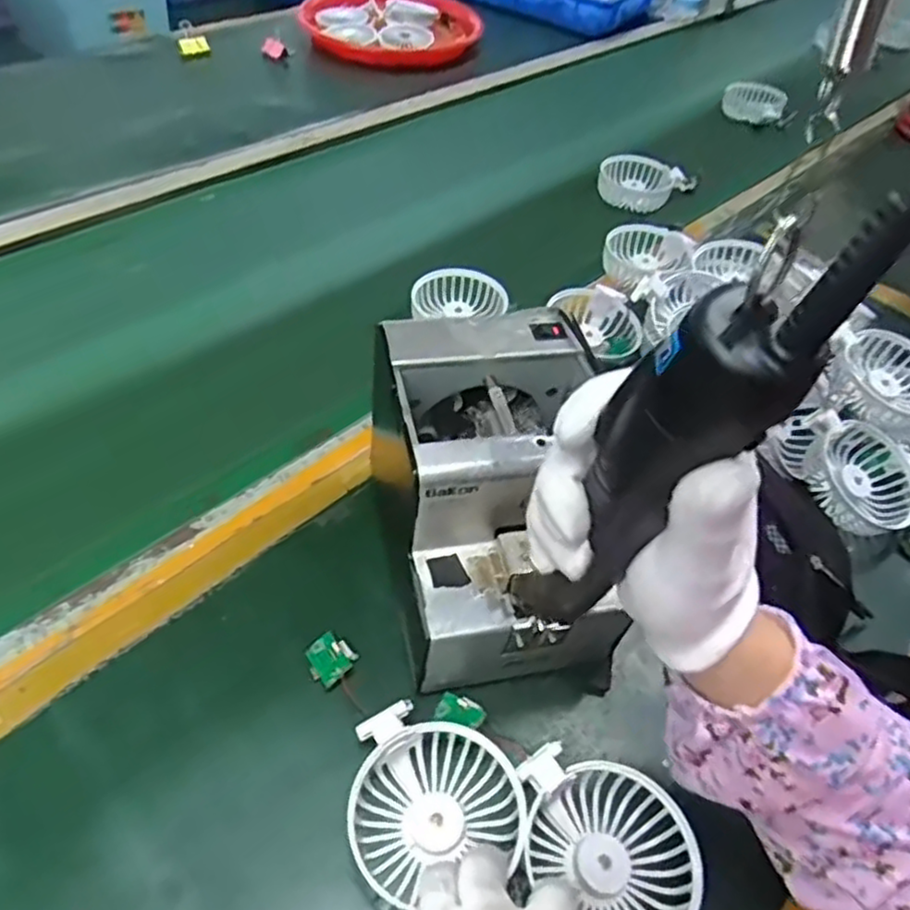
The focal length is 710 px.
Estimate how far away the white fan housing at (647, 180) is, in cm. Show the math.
Endpoints: (600, 164), (693, 190)
Real size ~ 11.3 cm
Size in the image = sqrt((693 - 600)**2 + (190 - 164)**2) = 97 px
Distance = focal length * real size / size in the image = 710 * 11.3 / 97 = 82.7 cm
